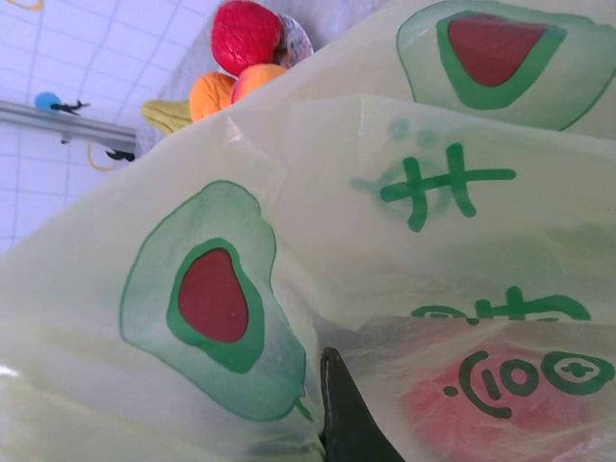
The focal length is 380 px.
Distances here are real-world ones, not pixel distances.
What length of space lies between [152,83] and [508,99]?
0.696 m

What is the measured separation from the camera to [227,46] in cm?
32.7

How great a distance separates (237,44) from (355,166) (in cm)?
22.1

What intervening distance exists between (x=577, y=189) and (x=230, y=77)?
1.015ft

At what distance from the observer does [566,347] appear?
0.474 feet

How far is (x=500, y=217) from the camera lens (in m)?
0.156

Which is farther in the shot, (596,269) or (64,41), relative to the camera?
(64,41)

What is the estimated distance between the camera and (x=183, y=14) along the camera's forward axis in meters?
0.548

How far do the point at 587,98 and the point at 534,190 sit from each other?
44 mm

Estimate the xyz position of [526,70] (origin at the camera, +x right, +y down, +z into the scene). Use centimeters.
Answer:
(9.0, -6.7, 15.5)

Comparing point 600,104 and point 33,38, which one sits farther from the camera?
point 33,38

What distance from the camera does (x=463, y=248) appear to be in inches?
6.34

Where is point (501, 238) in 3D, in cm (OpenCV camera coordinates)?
(7.9, 0.3, 15.6)

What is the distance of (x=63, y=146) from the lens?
30.61 inches

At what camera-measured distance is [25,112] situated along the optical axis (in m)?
0.727

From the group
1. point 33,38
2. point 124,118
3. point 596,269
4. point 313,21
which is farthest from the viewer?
point 124,118

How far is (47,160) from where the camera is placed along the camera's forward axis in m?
0.755

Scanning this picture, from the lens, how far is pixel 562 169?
0.150m

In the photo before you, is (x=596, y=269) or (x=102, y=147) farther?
(x=102, y=147)

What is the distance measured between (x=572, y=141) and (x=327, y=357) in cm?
13.7

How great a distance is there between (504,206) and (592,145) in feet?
0.131

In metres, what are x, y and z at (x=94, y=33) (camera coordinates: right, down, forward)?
(-0.330, -0.302, 0.567)

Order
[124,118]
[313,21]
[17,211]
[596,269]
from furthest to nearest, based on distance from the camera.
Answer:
1. [124,118]
2. [17,211]
3. [313,21]
4. [596,269]
